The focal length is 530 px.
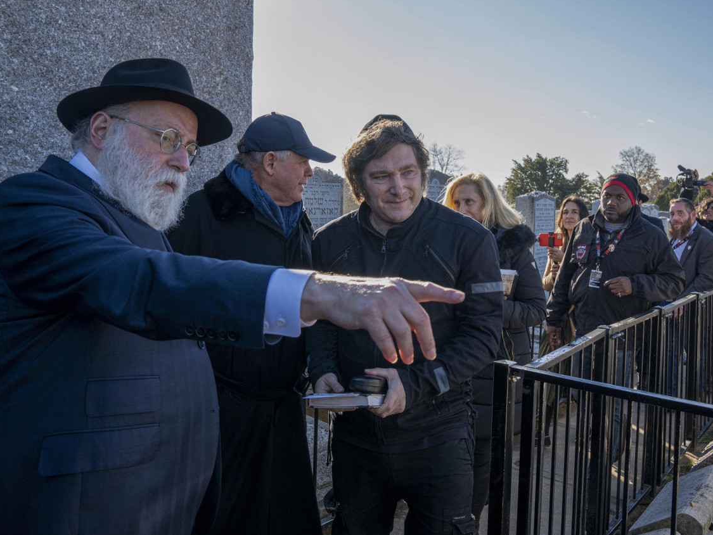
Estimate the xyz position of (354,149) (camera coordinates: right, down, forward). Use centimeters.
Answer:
(-1, -49, 219)

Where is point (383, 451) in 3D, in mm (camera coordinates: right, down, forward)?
(97, 663, 1916)

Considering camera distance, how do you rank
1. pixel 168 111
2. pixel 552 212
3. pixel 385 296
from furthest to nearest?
1. pixel 552 212
2. pixel 168 111
3. pixel 385 296

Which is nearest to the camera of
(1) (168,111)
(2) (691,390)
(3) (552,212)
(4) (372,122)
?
(1) (168,111)

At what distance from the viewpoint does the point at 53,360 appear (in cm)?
129

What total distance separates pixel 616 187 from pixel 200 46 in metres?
3.22

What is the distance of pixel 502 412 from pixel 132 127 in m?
1.60

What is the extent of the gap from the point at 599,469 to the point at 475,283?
861mm

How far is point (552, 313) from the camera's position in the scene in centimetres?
454

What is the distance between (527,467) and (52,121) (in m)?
2.51

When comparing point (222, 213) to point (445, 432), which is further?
point (222, 213)

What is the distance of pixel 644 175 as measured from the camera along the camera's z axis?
5016cm

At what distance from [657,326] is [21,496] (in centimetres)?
330

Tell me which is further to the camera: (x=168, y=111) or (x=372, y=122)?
(x=372, y=122)

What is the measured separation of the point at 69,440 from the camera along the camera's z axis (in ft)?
4.17

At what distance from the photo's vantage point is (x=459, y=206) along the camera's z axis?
3.52m

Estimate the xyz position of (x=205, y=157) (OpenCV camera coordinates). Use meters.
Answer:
(-0.91, -0.67, 3.26)

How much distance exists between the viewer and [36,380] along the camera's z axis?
1281mm

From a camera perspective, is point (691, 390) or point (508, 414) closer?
point (508, 414)

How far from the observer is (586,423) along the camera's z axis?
213 centimetres

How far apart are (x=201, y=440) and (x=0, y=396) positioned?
0.54m

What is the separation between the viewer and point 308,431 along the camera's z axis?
3.92 meters

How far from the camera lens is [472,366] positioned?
1931 millimetres
